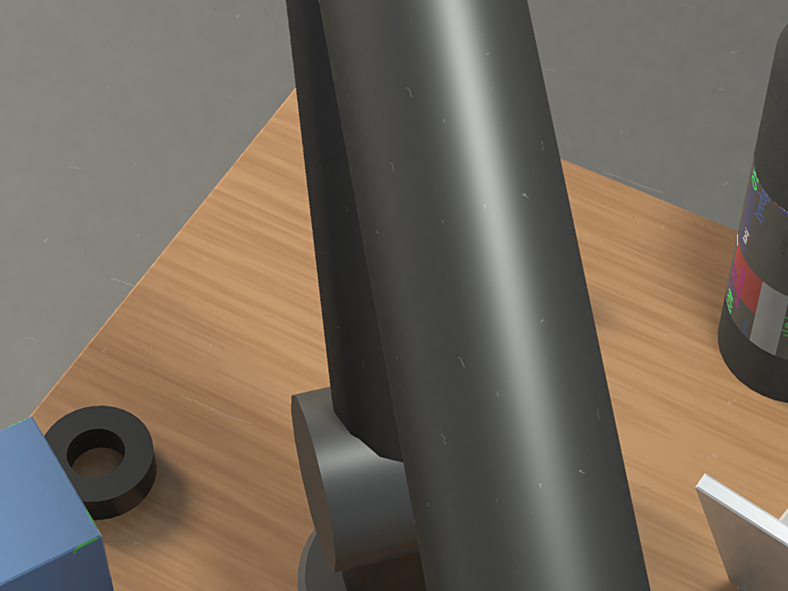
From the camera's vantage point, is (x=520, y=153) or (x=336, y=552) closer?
(x=520, y=153)

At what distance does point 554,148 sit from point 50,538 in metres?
0.340

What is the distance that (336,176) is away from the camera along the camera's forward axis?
86.1 cm

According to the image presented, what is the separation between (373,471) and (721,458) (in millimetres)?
288

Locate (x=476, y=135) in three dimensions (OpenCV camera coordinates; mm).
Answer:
(25, -48, 626)

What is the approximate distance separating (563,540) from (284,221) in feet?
2.267

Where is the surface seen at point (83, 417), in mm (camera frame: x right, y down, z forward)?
(-172, 68, 1157)

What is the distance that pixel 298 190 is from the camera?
4.212 ft

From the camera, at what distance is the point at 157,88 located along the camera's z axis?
2.393 m

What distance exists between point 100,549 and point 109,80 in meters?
1.566

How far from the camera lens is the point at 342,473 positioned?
3.108ft

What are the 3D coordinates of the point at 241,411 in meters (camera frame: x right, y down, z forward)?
(-0.086, 0.066, 1.183)

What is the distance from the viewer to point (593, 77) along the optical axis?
240.3 centimetres

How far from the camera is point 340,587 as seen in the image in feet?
3.521

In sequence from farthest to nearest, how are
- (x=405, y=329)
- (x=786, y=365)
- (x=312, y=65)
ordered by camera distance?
(x=786, y=365) > (x=312, y=65) > (x=405, y=329)

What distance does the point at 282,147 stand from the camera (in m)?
1.305

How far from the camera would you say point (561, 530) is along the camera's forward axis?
1.961 feet

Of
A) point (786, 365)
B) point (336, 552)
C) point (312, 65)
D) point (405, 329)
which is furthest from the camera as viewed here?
point (786, 365)

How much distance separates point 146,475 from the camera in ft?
3.729

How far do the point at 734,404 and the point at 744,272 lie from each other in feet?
0.293

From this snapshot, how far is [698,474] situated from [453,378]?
571 millimetres

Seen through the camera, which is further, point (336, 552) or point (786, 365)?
point (786, 365)

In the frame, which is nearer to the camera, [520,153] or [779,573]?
[520,153]
